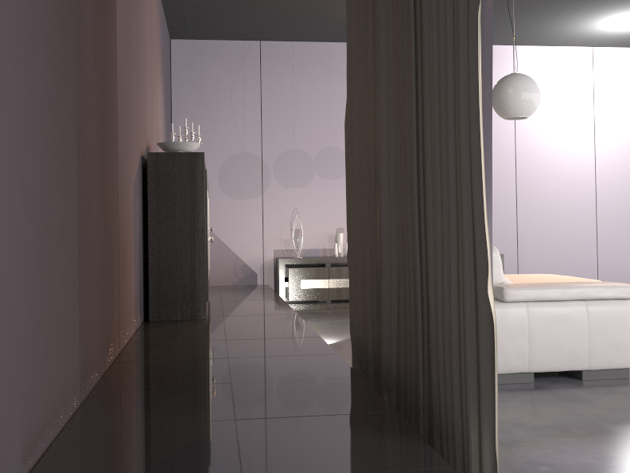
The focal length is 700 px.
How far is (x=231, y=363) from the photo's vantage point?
3.03 m

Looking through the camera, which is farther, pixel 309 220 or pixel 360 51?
pixel 309 220

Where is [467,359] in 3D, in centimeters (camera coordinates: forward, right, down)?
(198, 42, 34)

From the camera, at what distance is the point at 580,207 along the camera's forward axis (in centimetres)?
847

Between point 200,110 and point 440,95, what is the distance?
19.6 ft

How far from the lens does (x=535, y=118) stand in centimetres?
838

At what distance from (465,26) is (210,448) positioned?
1341mm

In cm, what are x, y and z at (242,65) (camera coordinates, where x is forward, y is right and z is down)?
(788, -82, -192)

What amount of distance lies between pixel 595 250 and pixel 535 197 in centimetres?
98

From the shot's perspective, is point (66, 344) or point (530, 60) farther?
point (530, 60)

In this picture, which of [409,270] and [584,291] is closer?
[409,270]

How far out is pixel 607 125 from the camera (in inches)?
335

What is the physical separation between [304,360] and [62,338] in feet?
4.07

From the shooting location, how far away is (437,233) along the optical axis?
2199mm

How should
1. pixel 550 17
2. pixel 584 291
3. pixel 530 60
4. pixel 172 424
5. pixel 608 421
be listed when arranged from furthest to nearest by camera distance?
pixel 530 60 > pixel 550 17 > pixel 584 291 > pixel 608 421 > pixel 172 424

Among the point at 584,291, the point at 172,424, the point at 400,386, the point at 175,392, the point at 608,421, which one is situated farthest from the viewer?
the point at 584,291

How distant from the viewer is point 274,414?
2191 millimetres

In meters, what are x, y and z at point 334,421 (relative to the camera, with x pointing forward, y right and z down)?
(2.11, 0.06, 0.55)

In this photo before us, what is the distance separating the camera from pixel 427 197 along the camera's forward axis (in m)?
2.32

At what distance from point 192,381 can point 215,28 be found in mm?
5451

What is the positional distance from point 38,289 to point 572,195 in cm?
767

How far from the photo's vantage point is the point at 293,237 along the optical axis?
7.68 meters

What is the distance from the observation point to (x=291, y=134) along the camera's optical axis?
313 inches
